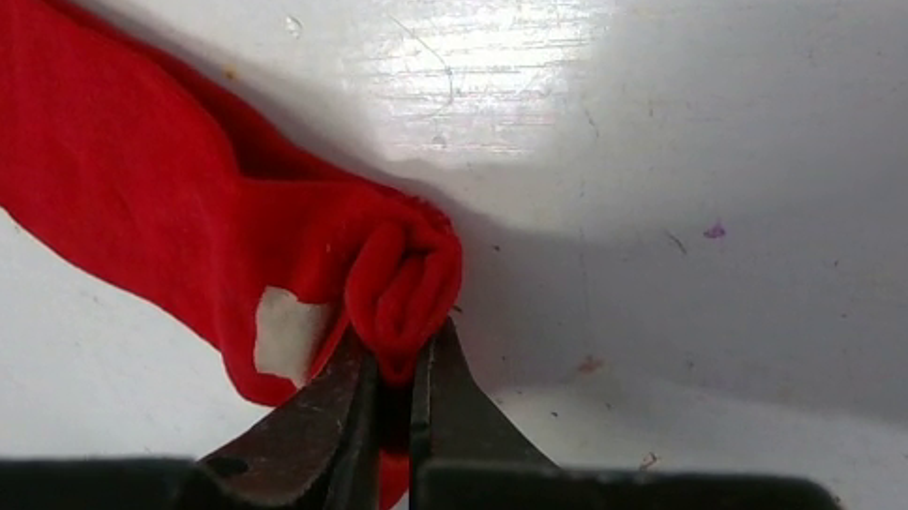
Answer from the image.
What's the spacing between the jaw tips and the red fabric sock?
2.6 inches
